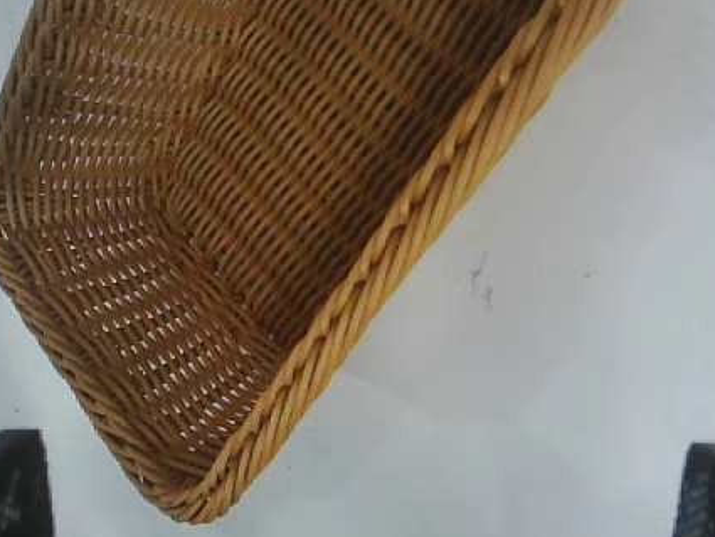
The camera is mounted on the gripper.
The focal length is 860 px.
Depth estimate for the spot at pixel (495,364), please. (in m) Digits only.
0.331
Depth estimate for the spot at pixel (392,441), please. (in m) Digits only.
0.371
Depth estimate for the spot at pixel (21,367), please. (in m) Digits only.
0.561
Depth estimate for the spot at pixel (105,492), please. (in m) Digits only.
0.523
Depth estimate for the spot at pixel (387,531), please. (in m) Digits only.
0.381
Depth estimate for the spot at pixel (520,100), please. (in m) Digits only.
0.221
